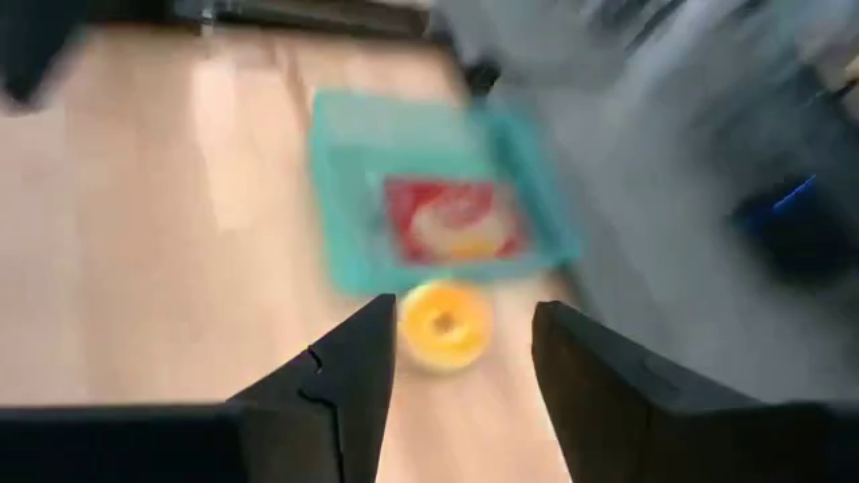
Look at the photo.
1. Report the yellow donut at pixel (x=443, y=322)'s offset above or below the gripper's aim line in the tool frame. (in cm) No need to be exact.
down: 15
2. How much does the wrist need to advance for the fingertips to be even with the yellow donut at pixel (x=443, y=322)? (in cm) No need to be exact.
24
